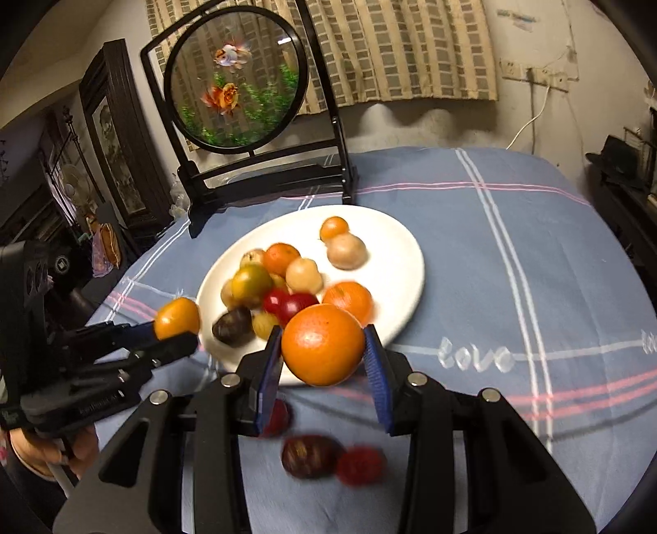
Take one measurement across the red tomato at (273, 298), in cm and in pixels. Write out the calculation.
Actual size: about 2.7 cm
Edge pixels: (266, 311), (281, 288)
Size in pixels = sqrt((281 - 266)^2 + (311 - 288)^2) = 27 px
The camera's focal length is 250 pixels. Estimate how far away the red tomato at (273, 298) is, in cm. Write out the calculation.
Depth = focal length * actual size / size in pixels = 250 * 2.7 / 27 = 25.0 cm
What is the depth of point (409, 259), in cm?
24.4
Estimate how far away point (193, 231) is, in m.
0.488
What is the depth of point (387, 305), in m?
0.231
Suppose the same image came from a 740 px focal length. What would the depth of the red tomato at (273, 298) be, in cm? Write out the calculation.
Depth = focal length * actual size / size in pixels = 740 * 2.7 / 27 = 74.0 cm
